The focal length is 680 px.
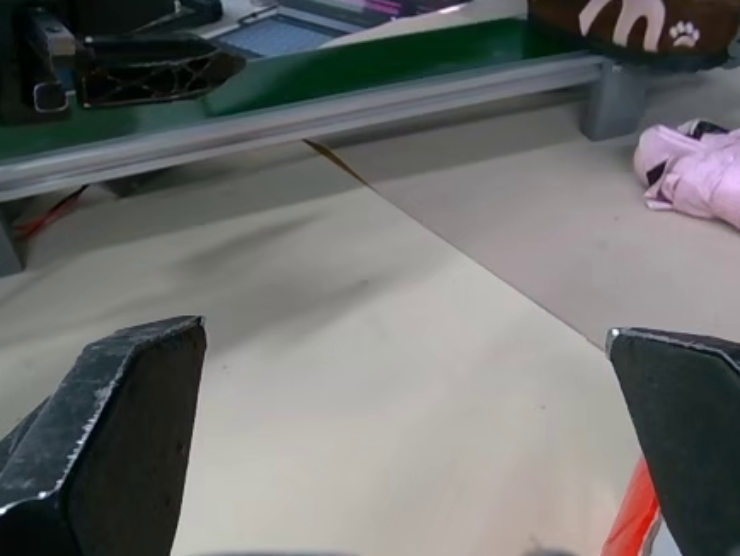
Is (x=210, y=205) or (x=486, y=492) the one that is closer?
(x=486, y=492)

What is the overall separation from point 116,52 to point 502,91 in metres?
0.256

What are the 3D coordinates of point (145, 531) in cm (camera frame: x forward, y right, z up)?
(7.4, -2.5, -2.8)

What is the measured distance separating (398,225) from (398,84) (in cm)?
8.9

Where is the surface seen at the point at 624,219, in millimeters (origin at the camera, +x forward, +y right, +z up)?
(444, 166, 38)

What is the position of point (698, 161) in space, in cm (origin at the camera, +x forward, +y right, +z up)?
(42.1, 20.2, 7.2)

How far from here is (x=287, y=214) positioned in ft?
1.512

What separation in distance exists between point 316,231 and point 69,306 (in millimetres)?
158

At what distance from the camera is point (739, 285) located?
38.7 cm

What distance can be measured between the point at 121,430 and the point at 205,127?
34.0 cm

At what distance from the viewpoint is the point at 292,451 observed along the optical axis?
12.01 inches

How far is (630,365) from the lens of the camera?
9.8 centimetres

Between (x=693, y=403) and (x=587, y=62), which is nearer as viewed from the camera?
(x=693, y=403)

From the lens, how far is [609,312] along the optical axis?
373mm

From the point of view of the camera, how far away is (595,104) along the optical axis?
0.502 m

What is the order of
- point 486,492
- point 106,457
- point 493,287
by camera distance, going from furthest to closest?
point 493,287
point 486,492
point 106,457

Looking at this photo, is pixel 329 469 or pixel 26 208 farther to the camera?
pixel 26 208

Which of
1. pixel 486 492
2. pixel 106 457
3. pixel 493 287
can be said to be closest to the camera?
pixel 106 457

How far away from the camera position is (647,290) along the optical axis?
387mm

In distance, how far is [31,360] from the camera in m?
0.360

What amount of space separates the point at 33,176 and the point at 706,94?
1.708 feet

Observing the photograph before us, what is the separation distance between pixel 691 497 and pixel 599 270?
0.336 m

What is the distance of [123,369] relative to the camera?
0.072 m
